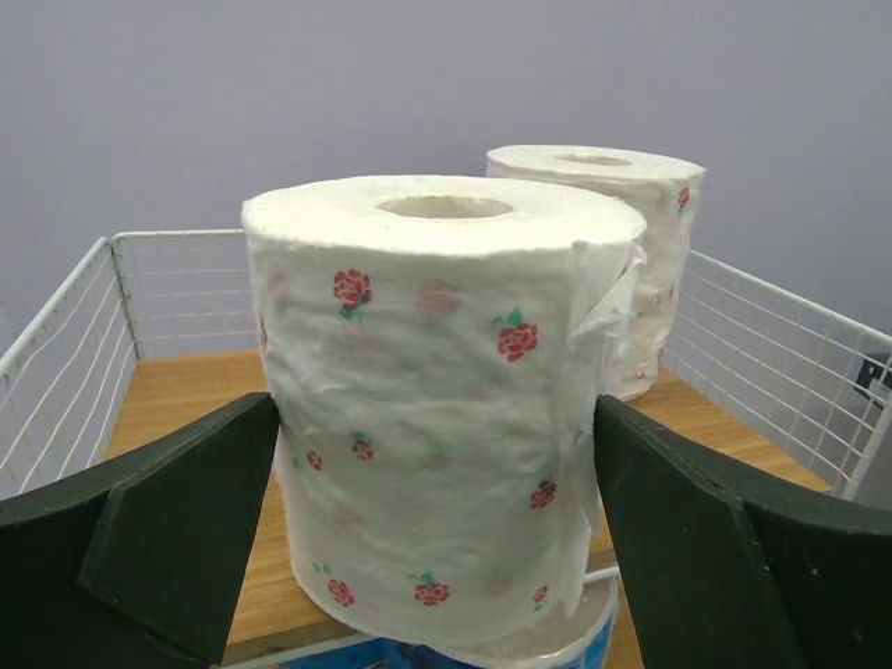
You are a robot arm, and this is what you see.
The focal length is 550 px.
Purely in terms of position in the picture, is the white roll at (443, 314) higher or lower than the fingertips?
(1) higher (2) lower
(1)
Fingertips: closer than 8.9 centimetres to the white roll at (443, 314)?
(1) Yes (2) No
(1)
